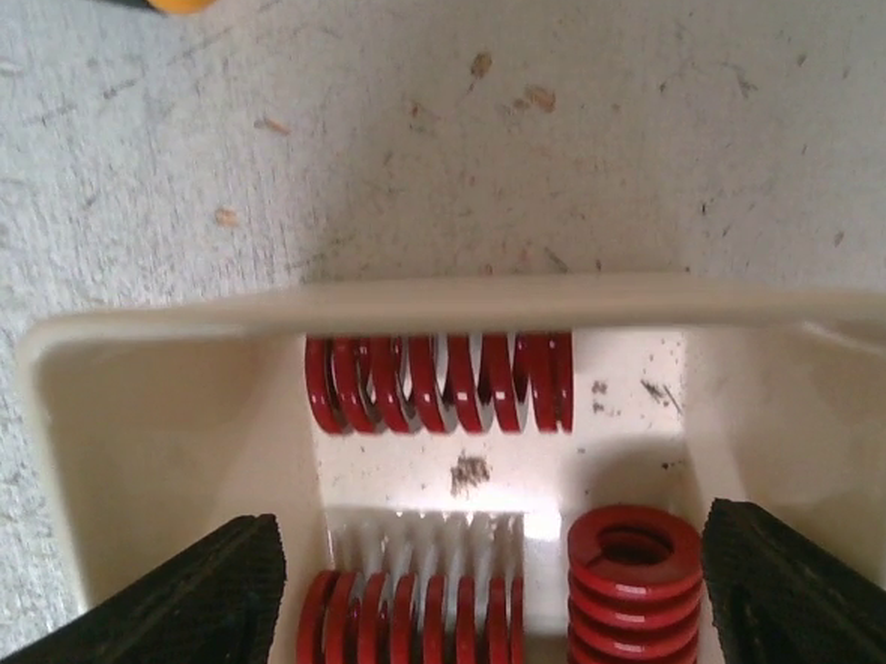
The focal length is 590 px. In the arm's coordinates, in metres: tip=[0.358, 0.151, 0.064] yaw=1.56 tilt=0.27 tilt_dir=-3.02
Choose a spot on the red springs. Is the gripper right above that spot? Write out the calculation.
Red springs: pixel (439, 383)
Spot straight below the gripper: (491, 433)
Gap right in the picture ~ -0.009 m
Gap up in the picture ~ 0.020 m
Picture right, in the arm's axes = (cos(yaw), sin(yaw)) = (cos(1.56), sin(1.56)) = (0.011, 1.000)
Picture up, in the arm's axes = (-sin(yaw), cos(yaw)) = (-1.000, 0.011)
Move = gap right * picture right + gap up * picture up = -0.009 * (0.011, 1.000) + 0.020 * (-1.000, 0.011) = (-0.020, -0.009) m
New position = tip + move = (0.358, 0.151) + (-0.020, -0.009) = (0.338, 0.142) m
Distance to move = sqrt((-0.020)**2 + (-0.009)**2) = 0.022 m
Lined up (within 0.02 m)? 0.022 >= 0.02, so no
